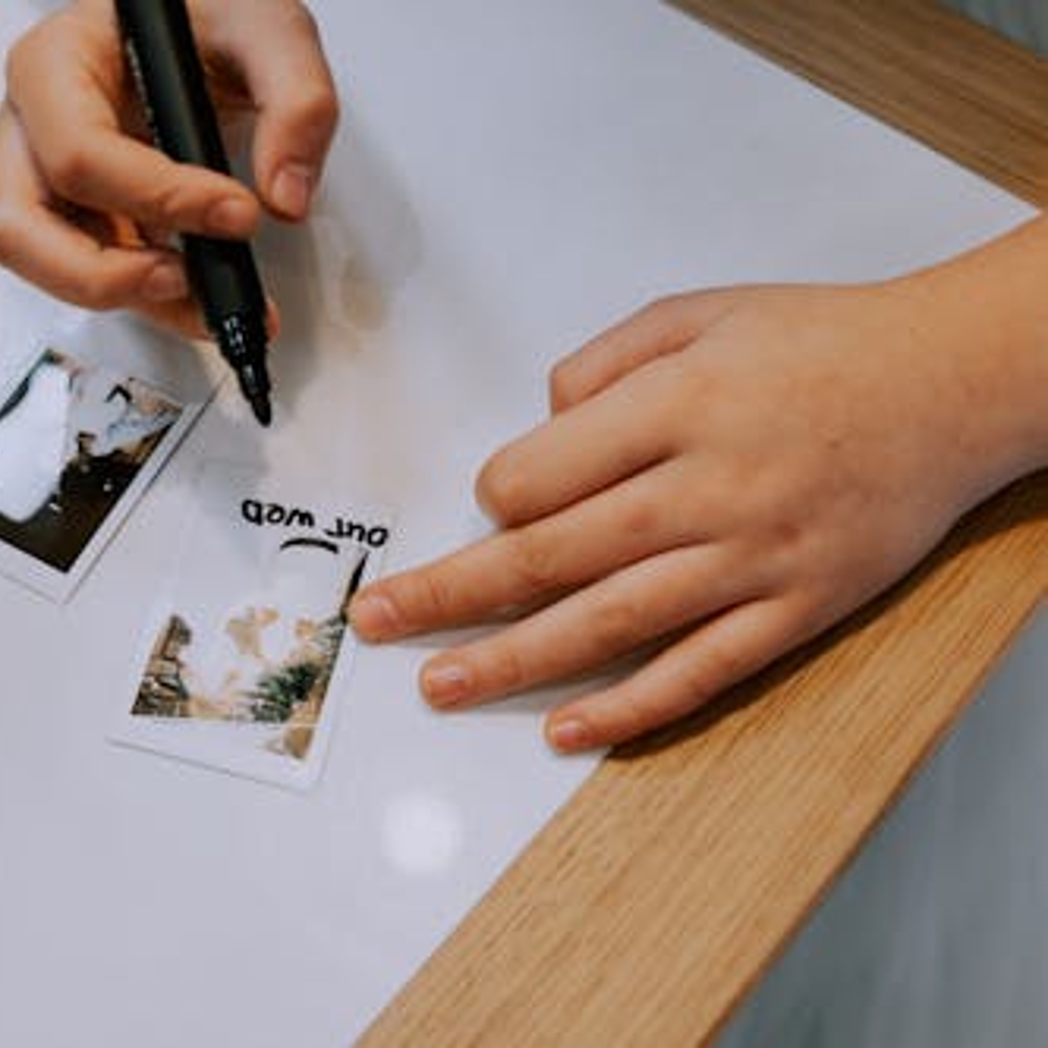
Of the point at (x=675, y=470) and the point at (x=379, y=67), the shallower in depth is the point at (x=675, y=470).
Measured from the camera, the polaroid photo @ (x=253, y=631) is 551 millimeters away.
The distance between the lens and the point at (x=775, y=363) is 546 millimeters.
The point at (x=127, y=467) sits 571 millimeters from the camera.
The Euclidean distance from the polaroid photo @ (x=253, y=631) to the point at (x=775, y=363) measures 147 millimeters.
